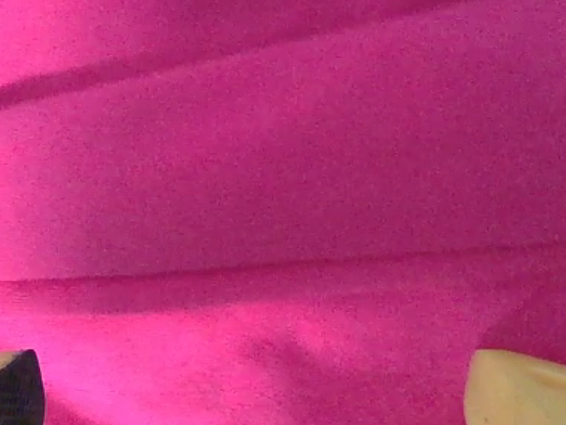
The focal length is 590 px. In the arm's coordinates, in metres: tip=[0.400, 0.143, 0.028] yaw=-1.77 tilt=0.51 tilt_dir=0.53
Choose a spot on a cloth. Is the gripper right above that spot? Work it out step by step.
Cloth: pixel (257, 107)
Spot straight below the gripper: (273, 354)
Gap right in the picture: about -0.004 m
Gap up in the picture: about 0.043 m
Picture right, in the arm's axes = (cos(yaw), sin(yaw)) = (cos(-1.77), sin(-1.77)) = (-0.198, -0.980)
Picture up, in the arm's axes = (-sin(yaw), cos(yaw)) = (0.980, -0.198)
Move = gap right * picture right + gap up * picture up = -0.004 * (-0.198, -0.980) + 0.043 * (0.980, -0.198) = (0.043, -0.005) m
Target = tip + move = (0.400, 0.143) + (0.043, -0.005) = (0.443, 0.138) m
Length of the move = sqrt(0.043^2 + (-0.005)^2) = 0.043 m
Lined up (within 0.02 m)? 0.043 >= 0.02, so no
